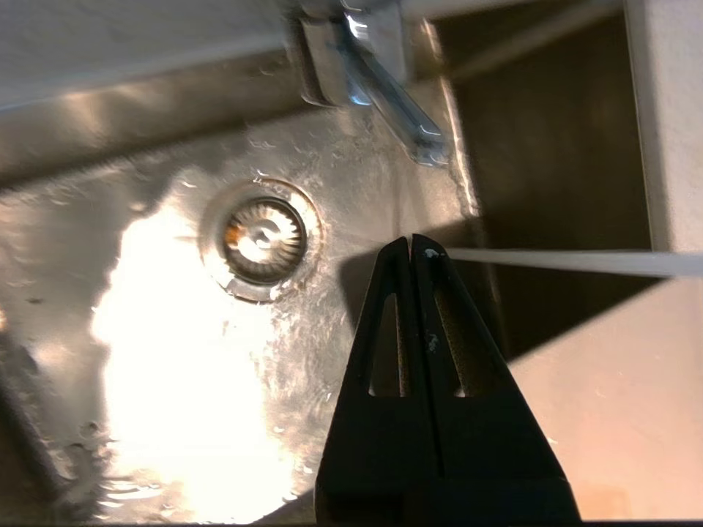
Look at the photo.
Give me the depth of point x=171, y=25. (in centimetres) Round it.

Maybe 23 centimetres.

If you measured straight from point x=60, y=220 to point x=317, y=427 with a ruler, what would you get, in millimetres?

Estimated: 311 millimetres.

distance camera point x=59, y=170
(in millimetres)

About 411 millimetres from the camera.

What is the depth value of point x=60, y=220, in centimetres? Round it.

Depth: 41 centimetres.

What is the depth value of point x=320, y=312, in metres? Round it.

Looks like 0.49 metres.

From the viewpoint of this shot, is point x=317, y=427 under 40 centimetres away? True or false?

false

